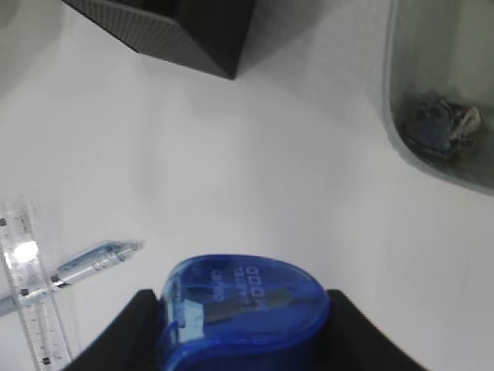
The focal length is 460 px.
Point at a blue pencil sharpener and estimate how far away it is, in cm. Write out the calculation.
Location: (242, 329)
Opposite edges: (164, 328), (317, 334)
Size in pixels = √((317 - 164)² + (334 - 328)²) = 153 px
Physical size ≈ 3.3 cm
Distance = focal length × physical size / size in pixels = 460 × 3.3 / 153 = 9.9 cm
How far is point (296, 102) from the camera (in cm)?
28.9
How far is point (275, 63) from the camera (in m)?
0.29
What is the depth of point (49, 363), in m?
0.33
